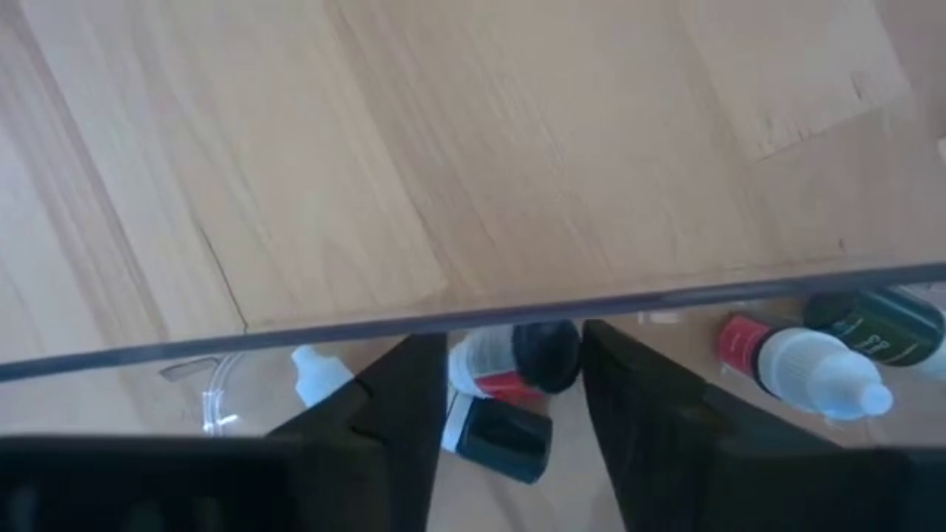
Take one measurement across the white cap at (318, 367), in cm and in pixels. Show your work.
Real size ≈ 1.4 cm
Endpoints: (296, 385), (333, 356)
Size in the image = √((333 − 296)² + (385 − 356)²) = 47 px
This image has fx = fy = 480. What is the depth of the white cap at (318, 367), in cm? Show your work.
Distance from the camera = focal length × real size / size in the image = 480 × 1.4 / 47 = 14.3 cm
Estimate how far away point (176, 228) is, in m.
0.158
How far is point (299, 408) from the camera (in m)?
0.157
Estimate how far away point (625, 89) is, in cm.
14.1
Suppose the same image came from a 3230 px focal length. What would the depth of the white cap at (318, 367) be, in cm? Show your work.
Distance from the camera = focal length × real size / size in the image = 3230 × 1.4 / 47 = 96.2 cm
